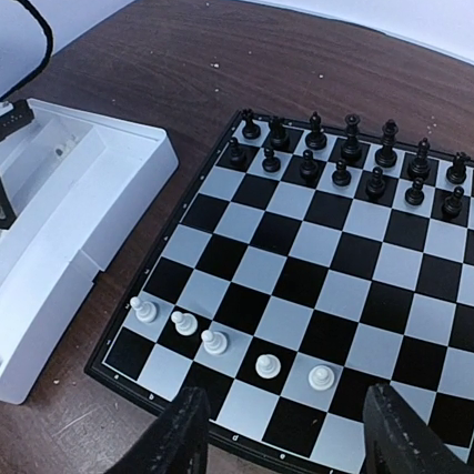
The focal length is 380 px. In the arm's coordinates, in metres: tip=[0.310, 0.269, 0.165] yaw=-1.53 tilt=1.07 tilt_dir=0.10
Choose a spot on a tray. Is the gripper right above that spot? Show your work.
Tray: at (64, 219)
Spot straight below the gripper: (312, 431)
Error right in the picture ≈ -0.236 m
Error up in the picture ≈ 0.183 m
Picture right, in the arm's axes = (cos(yaw), sin(yaw)) = (cos(-1.53), sin(-1.53)) = (0.041, -0.999)
Picture up, in the arm's axes = (-sin(yaw), cos(yaw)) = (0.999, 0.041)
Move = error right × picture right + error up × picture up = -0.236 × (0.041, -0.999) + 0.183 × (0.999, 0.041) = (0.173, 0.243) m
Target = tip + move = (0.310, 0.269) + (0.173, 0.243) = (0.483, 0.512) m
Distance to move = √(0.173² + 0.243²) = 0.298 m
Lined up (within 0.02 m)? 0.298 ≥ 0.02, so no
